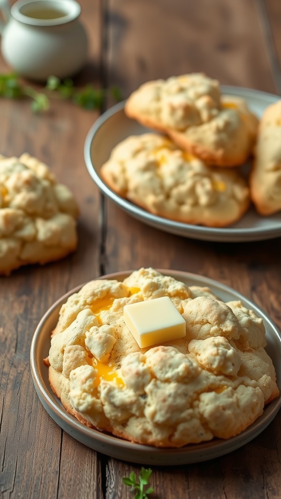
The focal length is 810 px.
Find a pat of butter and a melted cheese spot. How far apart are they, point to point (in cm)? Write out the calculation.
Pat of butter: at (154, 321), depth ≈ 41.6 cm
Melted cheese spot: at (106, 373), depth ≈ 41.3 cm
Offset across the image ≈ 3.6 cm
Depth offset = 41.6 − 41.3 = 0.3 cm
Distance = √(offset across the image² + depth offset²) = √(3.6² + 0.3²) = 3.6 cm
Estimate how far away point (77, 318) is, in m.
0.439
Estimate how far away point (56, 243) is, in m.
0.548
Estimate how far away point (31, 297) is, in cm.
52.6
